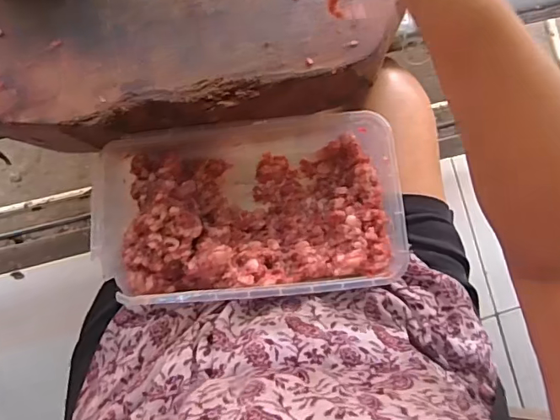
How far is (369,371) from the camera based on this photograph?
1.211 ft

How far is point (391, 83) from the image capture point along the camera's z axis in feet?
1.66

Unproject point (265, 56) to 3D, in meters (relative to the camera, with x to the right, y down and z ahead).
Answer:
(-0.011, -0.120, 0.390)

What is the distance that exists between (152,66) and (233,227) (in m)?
0.16

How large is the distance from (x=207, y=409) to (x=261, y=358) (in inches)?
3.76

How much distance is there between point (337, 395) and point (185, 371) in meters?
0.14

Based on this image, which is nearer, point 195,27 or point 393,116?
point 195,27

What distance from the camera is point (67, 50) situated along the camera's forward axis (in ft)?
1.22

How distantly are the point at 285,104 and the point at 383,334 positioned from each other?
8.57 inches

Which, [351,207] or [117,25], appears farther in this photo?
[351,207]

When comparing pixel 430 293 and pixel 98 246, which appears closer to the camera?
pixel 98 246

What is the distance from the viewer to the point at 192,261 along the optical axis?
432 mm

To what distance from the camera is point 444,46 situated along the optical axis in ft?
0.95

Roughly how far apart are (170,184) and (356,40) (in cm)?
19.9

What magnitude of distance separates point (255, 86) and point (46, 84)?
0.15 m

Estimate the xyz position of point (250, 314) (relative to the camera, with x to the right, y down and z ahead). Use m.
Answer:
(-0.026, 0.094, 0.446)

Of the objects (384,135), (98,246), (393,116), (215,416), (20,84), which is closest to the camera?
(215,416)

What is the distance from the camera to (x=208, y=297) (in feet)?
1.33

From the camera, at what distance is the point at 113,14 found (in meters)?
0.38

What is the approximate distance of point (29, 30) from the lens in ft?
1.21

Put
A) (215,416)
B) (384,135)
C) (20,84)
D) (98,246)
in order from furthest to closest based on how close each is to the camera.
1. (384,135)
2. (98,246)
3. (20,84)
4. (215,416)

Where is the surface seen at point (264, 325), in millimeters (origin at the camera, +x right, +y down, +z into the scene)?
(-13, 99, 427)

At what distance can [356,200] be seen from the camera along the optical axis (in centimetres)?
46.4
